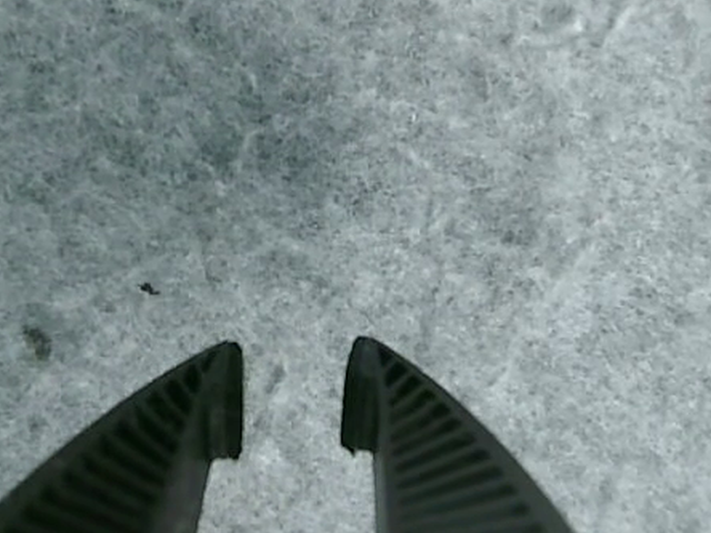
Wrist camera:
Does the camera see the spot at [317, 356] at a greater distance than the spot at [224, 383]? yes
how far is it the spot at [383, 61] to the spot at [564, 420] ~9.8 cm
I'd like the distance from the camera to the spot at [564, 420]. ~18.4 cm
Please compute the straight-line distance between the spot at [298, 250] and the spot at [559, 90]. ~7.7 cm
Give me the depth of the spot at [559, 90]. ~18.5 cm
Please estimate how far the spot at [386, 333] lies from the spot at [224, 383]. ~6.5 cm
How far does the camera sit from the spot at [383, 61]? ~17.7 cm
